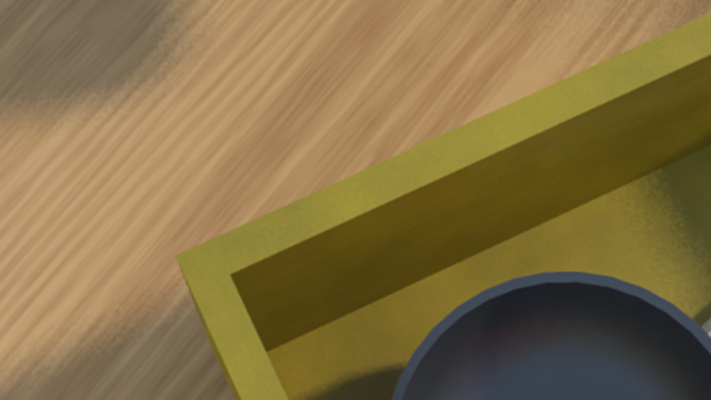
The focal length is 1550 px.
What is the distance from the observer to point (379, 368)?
0.542m

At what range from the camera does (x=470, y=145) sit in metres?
0.442

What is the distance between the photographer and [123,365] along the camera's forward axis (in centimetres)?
54.6

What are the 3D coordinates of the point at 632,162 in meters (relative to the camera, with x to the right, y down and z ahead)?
(0.095, -0.013, 0.534)

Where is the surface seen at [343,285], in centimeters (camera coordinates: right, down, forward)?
(-0.4, 2.8, 50.5)

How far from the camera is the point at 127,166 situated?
568mm

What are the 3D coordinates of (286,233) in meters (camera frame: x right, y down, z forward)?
(-0.019, 0.009, 0.434)

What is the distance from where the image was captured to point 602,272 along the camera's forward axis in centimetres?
55.3

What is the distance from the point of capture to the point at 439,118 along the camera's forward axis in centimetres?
57.4

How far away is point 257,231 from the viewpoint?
43.4 centimetres

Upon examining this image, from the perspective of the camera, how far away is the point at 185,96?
0.576 metres

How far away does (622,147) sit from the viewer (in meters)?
0.508
